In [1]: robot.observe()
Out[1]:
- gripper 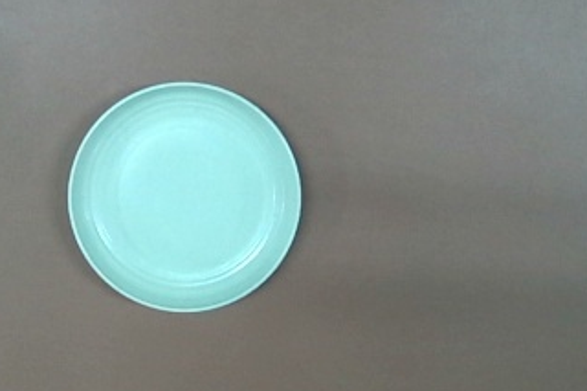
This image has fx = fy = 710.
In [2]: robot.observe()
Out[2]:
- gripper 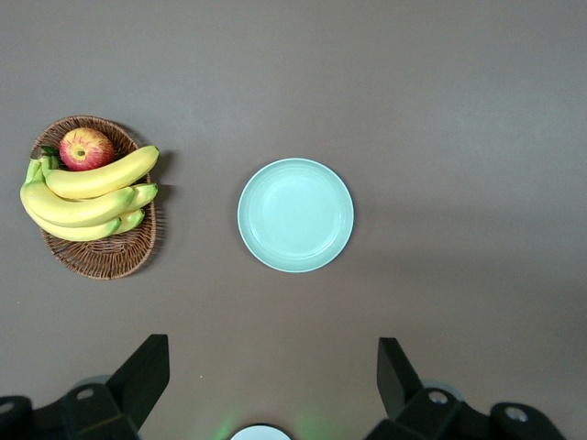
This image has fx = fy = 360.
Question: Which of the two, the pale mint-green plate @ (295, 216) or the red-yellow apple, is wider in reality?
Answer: pale mint-green plate

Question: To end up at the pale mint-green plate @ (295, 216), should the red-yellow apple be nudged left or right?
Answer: right

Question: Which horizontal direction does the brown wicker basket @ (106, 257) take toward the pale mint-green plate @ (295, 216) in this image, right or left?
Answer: right

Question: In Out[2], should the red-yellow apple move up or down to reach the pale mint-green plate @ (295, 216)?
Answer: down

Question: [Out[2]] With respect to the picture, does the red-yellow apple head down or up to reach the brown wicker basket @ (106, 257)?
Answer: down

